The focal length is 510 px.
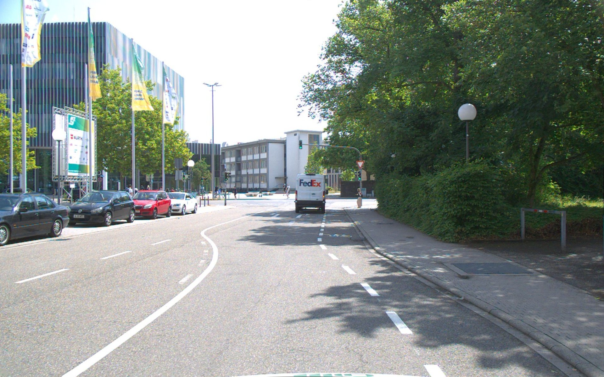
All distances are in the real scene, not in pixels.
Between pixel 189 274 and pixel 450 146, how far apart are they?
15023 mm

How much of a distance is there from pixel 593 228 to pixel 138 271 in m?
12.0

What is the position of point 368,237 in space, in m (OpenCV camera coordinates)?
(1.98, 1.62, 16.39)

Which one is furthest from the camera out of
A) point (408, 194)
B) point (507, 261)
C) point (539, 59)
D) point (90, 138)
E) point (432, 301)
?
point (90, 138)

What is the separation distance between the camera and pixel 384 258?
11597mm

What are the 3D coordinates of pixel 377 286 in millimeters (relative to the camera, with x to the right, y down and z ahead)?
(1121, 1542, 8128)

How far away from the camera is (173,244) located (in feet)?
46.8

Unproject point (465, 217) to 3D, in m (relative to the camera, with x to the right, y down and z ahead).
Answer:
(4.49, 0.86, 14.37)

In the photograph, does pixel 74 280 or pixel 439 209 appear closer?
pixel 74 280

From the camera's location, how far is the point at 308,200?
33310 mm

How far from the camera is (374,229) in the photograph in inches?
763

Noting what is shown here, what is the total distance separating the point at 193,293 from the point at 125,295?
96 centimetres

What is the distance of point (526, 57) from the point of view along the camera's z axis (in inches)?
460

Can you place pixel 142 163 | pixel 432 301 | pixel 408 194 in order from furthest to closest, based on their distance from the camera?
pixel 142 163 → pixel 408 194 → pixel 432 301

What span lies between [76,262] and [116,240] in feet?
17.7

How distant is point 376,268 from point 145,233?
11220mm

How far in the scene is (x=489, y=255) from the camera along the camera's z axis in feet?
37.1

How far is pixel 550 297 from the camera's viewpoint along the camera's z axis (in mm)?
6926

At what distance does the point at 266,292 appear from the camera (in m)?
7.49

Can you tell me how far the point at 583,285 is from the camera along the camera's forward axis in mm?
7734

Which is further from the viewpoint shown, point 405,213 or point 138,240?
point 405,213

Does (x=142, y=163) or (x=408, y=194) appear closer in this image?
(x=408, y=194)

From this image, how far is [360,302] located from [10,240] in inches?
476
